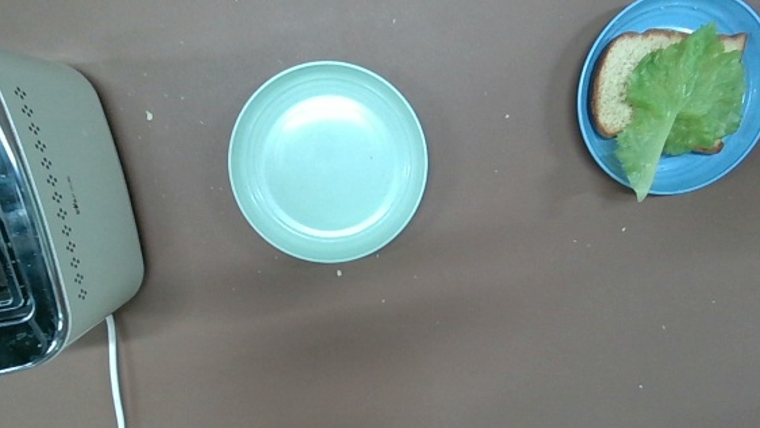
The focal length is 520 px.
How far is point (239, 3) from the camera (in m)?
0.507
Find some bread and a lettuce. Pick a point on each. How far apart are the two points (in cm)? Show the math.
Bread: pixel (625, 51), depth ≈ 50.4 cm
Lettuce: pixel (685, 92), depth ≈ 48.5 cm
Offset in the image plane ≈ 6.4 cm
Depth offset = 50.4 − 48.5 = 1.9 cm
Distance = √(offset in the image plane² + depth offset²) = √(6.4² + 1.9²) = 6.7 cm
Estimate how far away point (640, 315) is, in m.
0.588
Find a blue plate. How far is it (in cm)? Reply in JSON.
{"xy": [685, 8], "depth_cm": 50.9}
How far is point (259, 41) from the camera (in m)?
0.515
